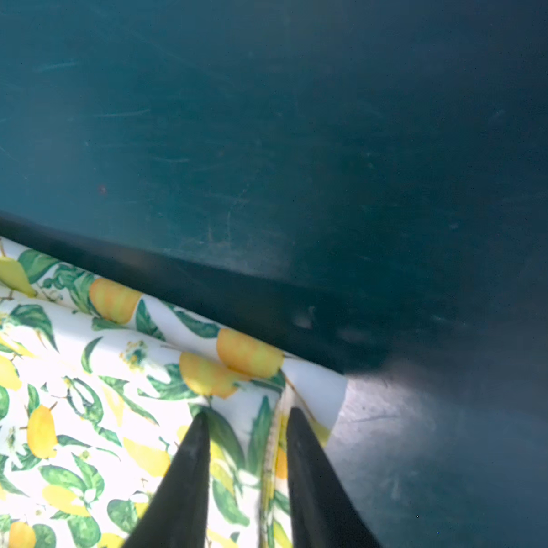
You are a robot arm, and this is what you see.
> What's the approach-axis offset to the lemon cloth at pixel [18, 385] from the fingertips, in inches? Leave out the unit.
1.4
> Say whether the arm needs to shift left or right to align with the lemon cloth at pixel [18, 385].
left
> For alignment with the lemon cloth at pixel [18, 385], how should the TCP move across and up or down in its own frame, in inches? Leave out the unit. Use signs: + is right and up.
(-3.8, -0.8)
